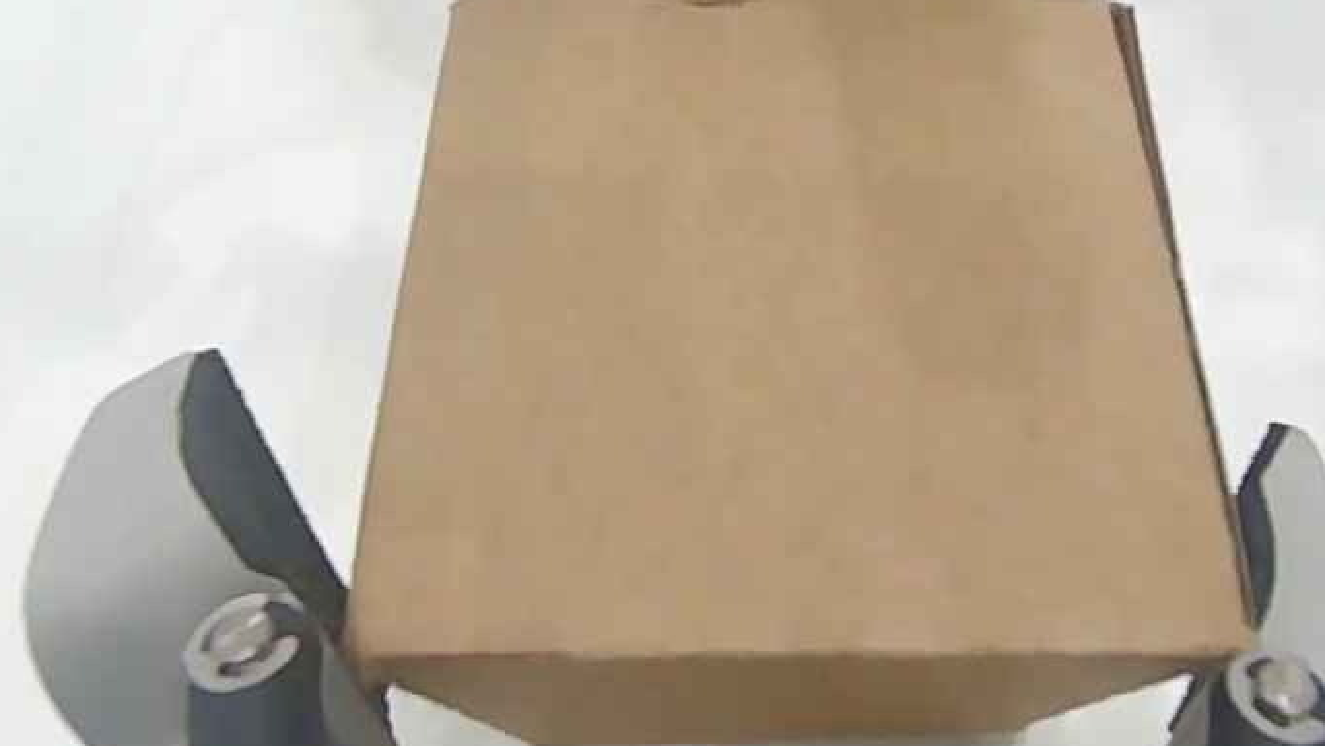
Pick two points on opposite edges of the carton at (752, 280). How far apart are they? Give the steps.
True size ≈ 8.3 cm
Opposite edges: (405, 272), (1180, 291)
Apparent size = sqrt((1180 - 405)^2 + (291 - 272)^2) = 775 px
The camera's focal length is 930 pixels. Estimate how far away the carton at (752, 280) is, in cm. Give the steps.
Depth = focal length * true size / apparent size = 930 * 8.3 / 775 = 10.0 cm
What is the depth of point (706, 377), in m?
0.09
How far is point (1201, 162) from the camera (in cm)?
22.8
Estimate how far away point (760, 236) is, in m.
0.10
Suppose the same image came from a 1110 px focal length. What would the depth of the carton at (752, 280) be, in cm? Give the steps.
Depth = focal length * true size / apparent size = 1110 * 8.3 / 775 = 11.9 cm
